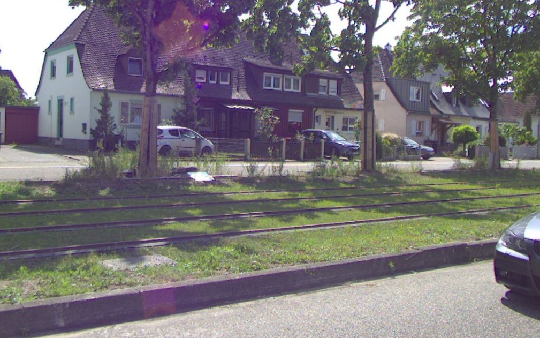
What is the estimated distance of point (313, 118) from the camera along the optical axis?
4001 cm

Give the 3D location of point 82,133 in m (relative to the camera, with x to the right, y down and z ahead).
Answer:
(-10.49, -1.89, 28.31)

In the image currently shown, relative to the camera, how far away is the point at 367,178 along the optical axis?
19.2 meters

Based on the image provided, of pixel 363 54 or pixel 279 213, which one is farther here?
pixel 363 54

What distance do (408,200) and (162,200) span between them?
6.07 meters

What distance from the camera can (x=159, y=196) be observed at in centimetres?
1195

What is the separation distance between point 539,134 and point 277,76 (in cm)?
3951

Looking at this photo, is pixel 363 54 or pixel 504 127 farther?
pixel 504 127

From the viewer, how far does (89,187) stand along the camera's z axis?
41.3ft

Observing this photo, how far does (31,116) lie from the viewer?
112 feet

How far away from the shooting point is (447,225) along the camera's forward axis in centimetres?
951

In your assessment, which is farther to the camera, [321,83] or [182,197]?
[321,83]

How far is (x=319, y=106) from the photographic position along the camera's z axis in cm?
4021

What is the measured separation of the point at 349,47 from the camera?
2188 centimetres

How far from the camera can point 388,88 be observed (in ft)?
158

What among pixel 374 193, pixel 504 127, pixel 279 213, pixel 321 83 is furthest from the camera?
pixel 504 127

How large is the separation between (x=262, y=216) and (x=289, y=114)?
28.4 m

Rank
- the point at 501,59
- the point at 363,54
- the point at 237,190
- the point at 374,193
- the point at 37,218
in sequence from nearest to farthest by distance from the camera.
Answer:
the point at 37,218 → the point at 237,190 → the point at 374,193 → the point at 363,54 → the point at 501,59

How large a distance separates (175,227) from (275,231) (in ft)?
5.23

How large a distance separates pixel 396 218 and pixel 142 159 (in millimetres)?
7978

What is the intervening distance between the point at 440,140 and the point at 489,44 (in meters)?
26.1

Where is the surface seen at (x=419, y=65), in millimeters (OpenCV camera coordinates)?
(7541, -5105, 28215)

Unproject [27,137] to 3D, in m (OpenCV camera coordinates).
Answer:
(-16.61, -2.04, 34.10)
